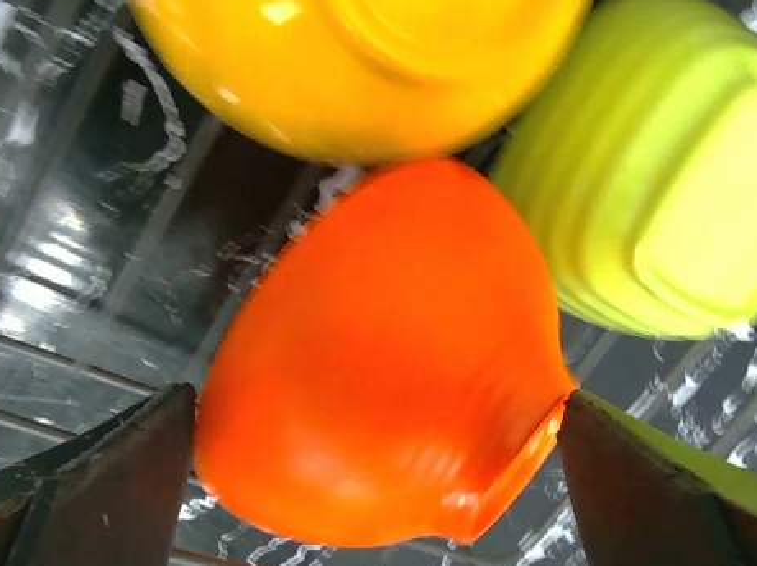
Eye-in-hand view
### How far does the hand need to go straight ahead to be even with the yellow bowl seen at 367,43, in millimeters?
Estimated 36 millimetres.

